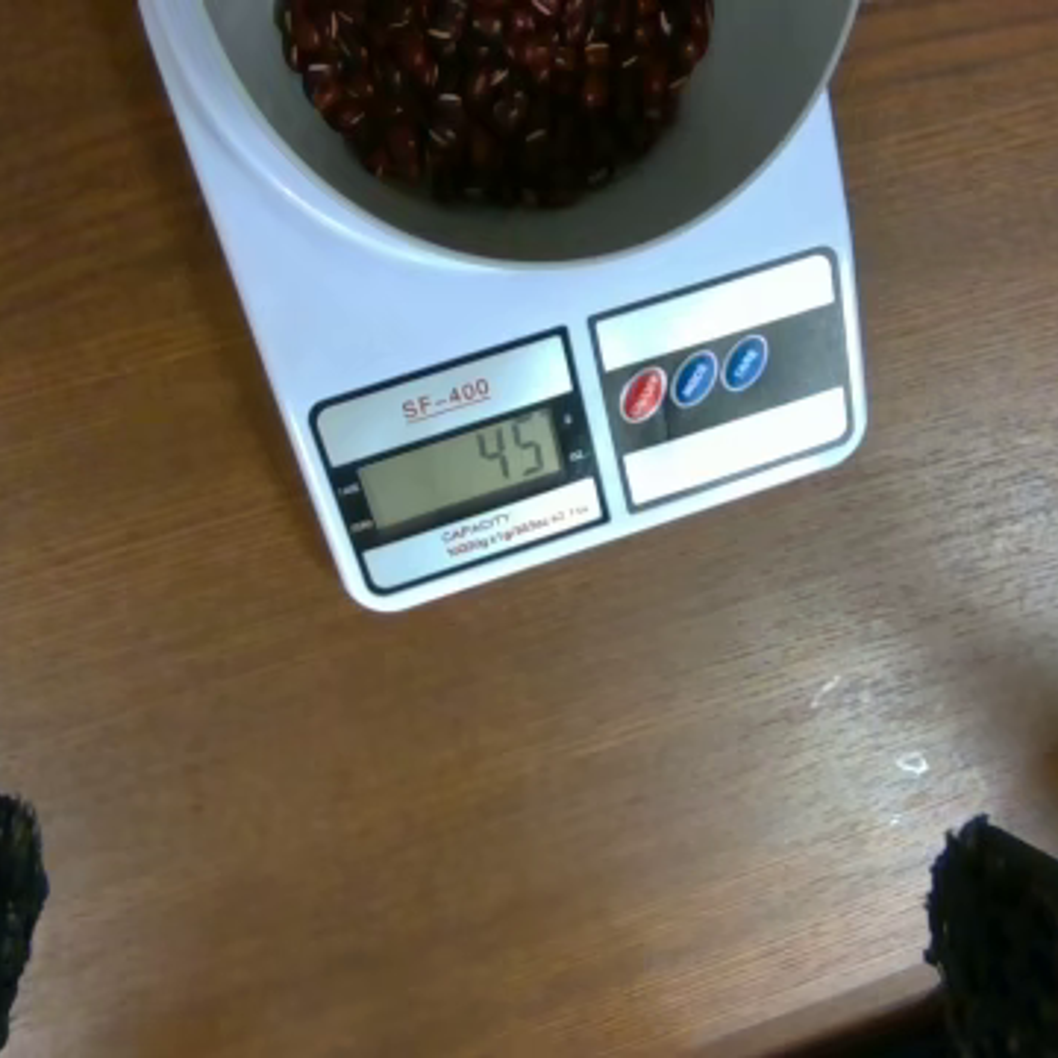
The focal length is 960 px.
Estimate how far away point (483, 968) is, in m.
0.314
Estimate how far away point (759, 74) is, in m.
0.185
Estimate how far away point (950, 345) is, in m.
0.284
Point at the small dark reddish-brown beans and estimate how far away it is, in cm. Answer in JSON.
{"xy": [489, 74], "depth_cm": 19.7}
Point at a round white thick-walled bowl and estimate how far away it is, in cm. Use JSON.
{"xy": [703, 171], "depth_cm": 18.6}
